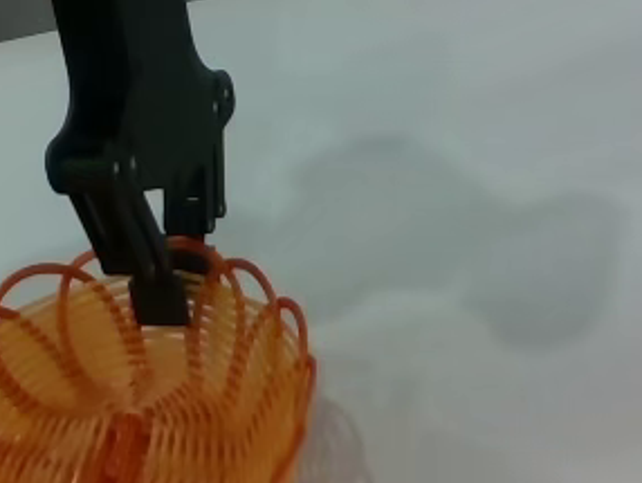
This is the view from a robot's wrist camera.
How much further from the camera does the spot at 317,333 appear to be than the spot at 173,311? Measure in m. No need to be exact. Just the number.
0.08
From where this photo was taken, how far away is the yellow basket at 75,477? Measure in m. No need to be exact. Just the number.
0.44
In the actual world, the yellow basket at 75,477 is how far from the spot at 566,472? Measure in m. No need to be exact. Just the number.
0.16
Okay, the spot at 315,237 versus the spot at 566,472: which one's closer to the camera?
spot at 566,472
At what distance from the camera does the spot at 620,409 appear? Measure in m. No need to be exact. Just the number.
0.48
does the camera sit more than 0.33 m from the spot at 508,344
yes
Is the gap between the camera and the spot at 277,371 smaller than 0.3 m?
no
